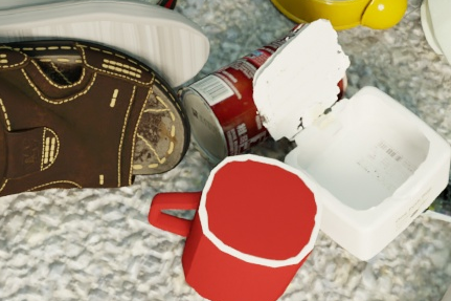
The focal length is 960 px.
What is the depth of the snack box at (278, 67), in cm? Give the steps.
Edges: (191, 134), (343, 52)
Physical size: about 13.8 cm
Size in the image = sqrt((343 - 191)^2 + (134 - 52)^2) = 173 px
Depth = focal length * physical size / size in the image = 960 * 13.8 / 173 = 76.6 cm
